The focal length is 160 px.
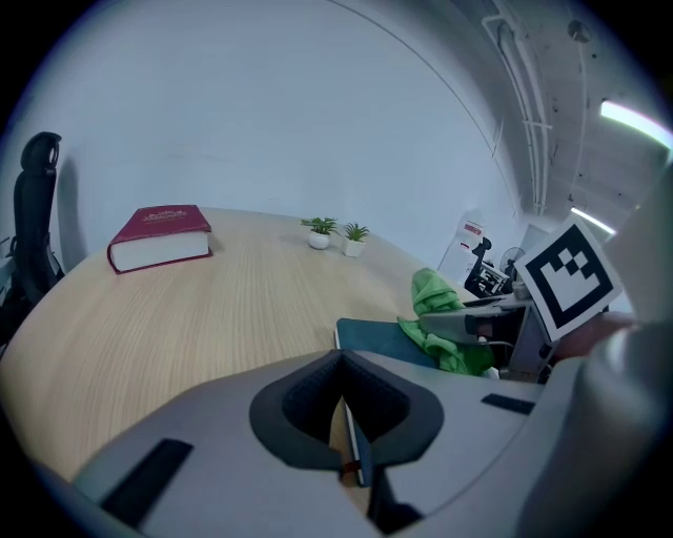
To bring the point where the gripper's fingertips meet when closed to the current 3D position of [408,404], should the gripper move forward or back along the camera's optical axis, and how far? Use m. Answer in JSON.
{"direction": "back", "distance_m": 0.061}

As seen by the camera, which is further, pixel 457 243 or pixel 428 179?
pixel 457 243

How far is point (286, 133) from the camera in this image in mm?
594

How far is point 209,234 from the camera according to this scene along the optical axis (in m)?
0.320

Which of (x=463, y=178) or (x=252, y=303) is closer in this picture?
(x=252, y=303)

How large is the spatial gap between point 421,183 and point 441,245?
78.1cm

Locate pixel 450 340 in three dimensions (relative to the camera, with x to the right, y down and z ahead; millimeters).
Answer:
(119, 74, 142)

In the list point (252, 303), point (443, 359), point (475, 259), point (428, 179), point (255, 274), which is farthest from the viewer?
point (475, 259)

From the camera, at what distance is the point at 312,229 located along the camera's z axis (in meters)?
0.409

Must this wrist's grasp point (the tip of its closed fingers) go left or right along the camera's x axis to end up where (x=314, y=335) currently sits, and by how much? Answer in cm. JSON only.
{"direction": "left", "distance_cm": 3.5}

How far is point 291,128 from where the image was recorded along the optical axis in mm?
590

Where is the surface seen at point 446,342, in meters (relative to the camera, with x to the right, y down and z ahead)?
(0.114, 0.075, 0.143)

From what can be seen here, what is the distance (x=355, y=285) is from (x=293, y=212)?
655 mm

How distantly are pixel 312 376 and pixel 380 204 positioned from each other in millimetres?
1090

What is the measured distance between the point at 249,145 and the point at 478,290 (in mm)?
2867

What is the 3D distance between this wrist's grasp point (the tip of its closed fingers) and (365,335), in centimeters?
5.7

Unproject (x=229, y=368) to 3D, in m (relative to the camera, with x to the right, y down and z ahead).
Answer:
(-0.093, 0.082, 0.107)

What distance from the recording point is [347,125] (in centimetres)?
67.7

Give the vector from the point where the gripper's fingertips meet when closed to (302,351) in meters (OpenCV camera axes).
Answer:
(-0.045, 0.026, 0.037)

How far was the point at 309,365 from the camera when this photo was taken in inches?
3.43

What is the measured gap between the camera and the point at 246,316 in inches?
6.40

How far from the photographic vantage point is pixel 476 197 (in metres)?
1.464

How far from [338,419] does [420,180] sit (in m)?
1.390

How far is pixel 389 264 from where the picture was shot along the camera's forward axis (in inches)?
18.82

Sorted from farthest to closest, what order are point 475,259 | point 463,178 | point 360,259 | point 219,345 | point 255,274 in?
1. point 475,259
2. point 463,178
3. point 360,259
4. point 255,274
5. point 219,345

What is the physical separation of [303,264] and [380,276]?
0.179 metres

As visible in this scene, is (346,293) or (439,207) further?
(439,207)
